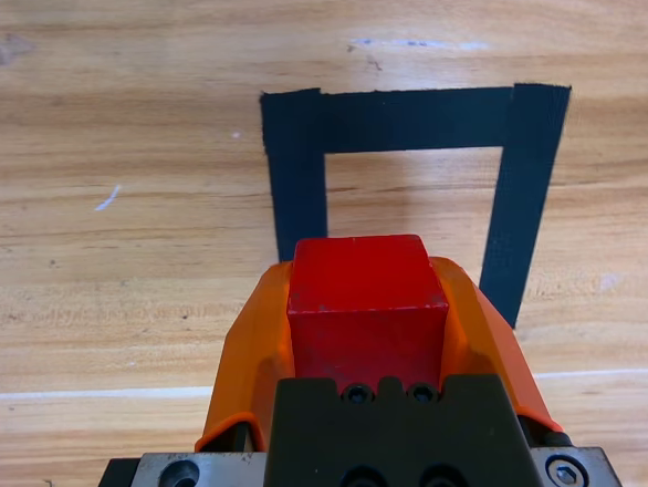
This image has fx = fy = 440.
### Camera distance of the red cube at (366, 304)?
The scene depth at the red cube at (366, 304) is 11.0 centimetres.

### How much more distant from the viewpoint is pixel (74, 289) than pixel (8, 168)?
Along the depth axis, pixel (74, 289) lies beyond pixel (8, 168) by 2.4 centimetres.

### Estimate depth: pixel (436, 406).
Along the camera's viewing axis, pixel (436, 406) is 7.3 centimetres out.

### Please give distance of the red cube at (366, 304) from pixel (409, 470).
Taking depth into account, the red cube at (366, 304) and pixel (409, 470) are 5.1 centimetres apart.

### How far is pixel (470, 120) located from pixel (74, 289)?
From pixel (470, 120) to pixel (74, 289) it is 16.6 centimetres.

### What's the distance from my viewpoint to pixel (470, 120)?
Pixel (470, 120) appears at a camera distance of 14.7 centimetres.

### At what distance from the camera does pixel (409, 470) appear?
Pixel (409, 470) is at a depth of 6.3 centimetres.

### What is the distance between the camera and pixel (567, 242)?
Seen from the camera, pixel (567, 242) lies at a depth of 16.9 centimetres.

